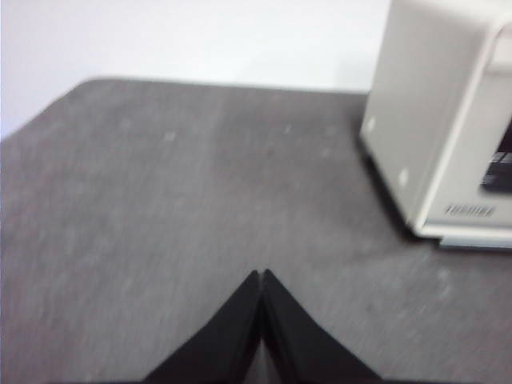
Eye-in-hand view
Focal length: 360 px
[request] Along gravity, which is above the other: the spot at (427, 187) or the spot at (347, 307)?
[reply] spot at (427, 187)
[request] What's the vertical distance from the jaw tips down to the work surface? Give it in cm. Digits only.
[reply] 13.6
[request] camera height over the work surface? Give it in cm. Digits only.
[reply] 22.9
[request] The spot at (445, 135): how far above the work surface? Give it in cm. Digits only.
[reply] 12.0
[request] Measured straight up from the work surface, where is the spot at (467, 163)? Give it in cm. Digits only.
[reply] 10.0
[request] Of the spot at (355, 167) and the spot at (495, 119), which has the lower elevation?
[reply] spot at (355, 167)
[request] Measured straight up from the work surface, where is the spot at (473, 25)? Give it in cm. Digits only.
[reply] 19.5
